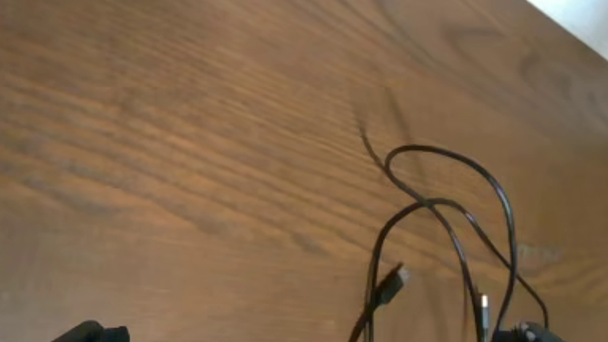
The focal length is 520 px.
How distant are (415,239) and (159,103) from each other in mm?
265

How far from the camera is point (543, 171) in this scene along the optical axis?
62.1 cm

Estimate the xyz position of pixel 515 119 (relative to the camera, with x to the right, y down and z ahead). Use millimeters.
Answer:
(247, -60, 594)

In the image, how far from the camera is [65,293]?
30.8 cm

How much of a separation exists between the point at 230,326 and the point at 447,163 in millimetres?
275

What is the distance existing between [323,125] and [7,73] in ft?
0.755

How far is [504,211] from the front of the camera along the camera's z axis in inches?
22.32

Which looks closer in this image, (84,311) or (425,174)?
(84,311)

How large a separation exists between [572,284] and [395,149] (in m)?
0.342

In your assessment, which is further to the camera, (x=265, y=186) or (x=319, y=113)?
(x=319, y=113)

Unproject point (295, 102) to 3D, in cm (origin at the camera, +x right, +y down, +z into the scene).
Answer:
(-0.7, -5.5, 41.5)

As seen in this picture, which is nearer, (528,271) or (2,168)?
(2,168)

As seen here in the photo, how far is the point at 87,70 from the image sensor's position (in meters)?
0.325

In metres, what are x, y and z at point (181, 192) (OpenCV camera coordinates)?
(-0.084, 0.015, 0.354)

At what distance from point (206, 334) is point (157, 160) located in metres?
0.125

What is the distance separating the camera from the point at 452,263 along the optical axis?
1.668 ft

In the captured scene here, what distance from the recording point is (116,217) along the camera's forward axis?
32.8cm

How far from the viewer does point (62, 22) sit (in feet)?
1.045

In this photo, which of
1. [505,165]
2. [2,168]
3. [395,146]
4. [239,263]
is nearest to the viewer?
[2,168]

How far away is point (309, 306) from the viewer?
408 mm

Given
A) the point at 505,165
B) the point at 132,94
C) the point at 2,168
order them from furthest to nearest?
the point at 505,165, the point at 132,94, the point at 2,168

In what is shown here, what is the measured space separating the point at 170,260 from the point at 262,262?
7.1cm

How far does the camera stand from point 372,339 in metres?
0.436
